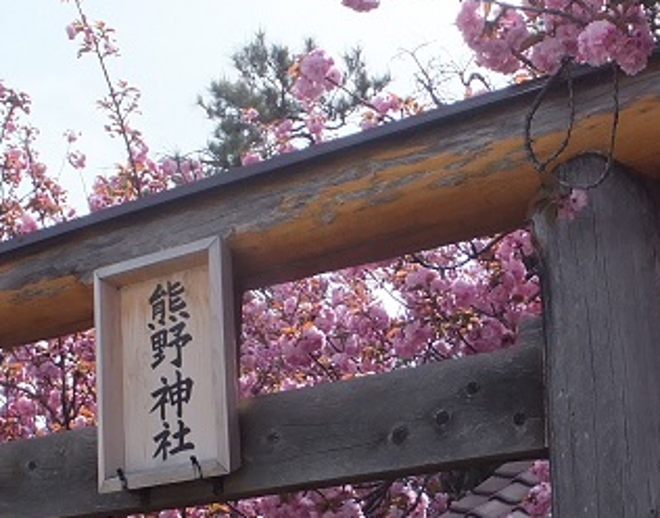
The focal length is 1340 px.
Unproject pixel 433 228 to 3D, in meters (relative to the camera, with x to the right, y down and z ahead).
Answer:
(0.28, -0.08, 3.58)

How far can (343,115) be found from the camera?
303 inches

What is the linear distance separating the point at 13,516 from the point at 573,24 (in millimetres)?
2228

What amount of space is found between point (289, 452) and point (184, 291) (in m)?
0.60

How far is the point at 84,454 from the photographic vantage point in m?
4.04

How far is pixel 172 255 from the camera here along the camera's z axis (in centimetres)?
388

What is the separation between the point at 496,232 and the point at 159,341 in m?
1.03

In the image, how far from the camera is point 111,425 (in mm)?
3883

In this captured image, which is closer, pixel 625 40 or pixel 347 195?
pixel 625 40

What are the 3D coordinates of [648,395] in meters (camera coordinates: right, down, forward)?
(0.72, 0.31, 2.98)

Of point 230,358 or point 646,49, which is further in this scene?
point 230,358

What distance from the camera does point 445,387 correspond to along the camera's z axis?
134 inches

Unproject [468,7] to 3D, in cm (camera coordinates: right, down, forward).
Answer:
(39, -70, 374)

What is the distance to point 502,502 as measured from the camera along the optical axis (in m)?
7.35

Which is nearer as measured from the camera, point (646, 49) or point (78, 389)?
point (646, 49)

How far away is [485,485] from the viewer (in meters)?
7.86

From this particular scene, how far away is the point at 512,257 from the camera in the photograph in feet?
19.1

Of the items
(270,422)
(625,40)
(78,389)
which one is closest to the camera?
(625,40)

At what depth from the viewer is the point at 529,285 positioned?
589 cm

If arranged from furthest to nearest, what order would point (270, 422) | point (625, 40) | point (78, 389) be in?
point (78, 389)
point (270, 422)
point (625, 40)

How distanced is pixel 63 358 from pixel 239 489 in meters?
4.39

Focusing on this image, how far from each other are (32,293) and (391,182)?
136 cm

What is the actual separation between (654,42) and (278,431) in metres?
1.42
